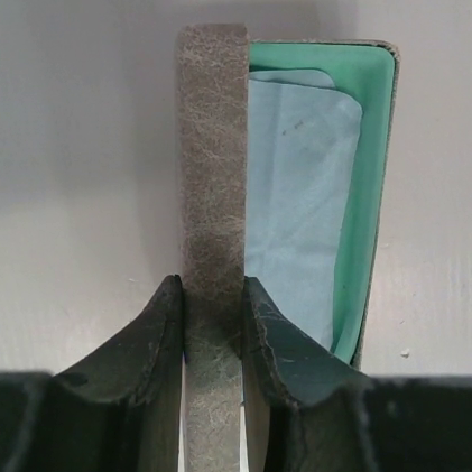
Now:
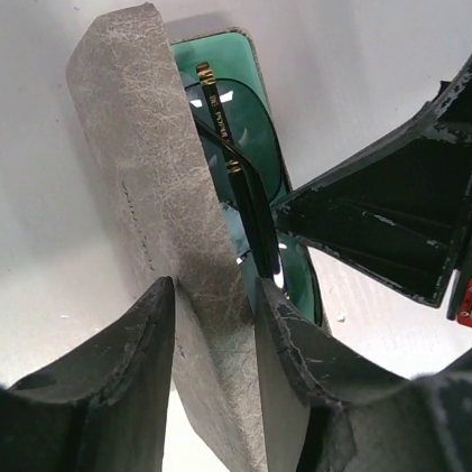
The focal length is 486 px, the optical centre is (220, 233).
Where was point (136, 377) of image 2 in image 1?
on the gripper
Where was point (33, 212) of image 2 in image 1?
[121, 180]
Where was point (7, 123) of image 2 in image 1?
[115, 93]
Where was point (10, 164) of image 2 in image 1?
[110, 132]
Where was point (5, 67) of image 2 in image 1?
[123, 40]
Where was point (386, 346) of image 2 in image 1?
hidden
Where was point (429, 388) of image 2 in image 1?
on the gripper
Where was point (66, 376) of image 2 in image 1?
on the gripper
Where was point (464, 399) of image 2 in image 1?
on the gripper
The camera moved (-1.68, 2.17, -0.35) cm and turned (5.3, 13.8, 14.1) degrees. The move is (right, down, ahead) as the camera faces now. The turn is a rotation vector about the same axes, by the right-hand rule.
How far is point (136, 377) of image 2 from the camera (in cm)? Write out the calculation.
Match in image 1: it moves with the camera, so can't triangulate
Depth by eye ≈ 7.8 cm
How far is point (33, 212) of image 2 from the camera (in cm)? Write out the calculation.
Match in image 1: (121, 180)
Lens distortion: small
Corrected for the turn = (121, 180) rotated by (-5.3, -13.8, -14.1) degrees = (-14, 265)
Disparity in y = 265 - 212 = 53 px
Pixels from centre = 265 - 233 = 32 px
Depth = (focal length · move down - pixels from centre · move ahead) / disparity = (486 · 2.17 - 32 · (-0.35)) / 53 = (1054.62 - (-11.2)) / 53 = 1065.82 / 53 = 20.1 cm
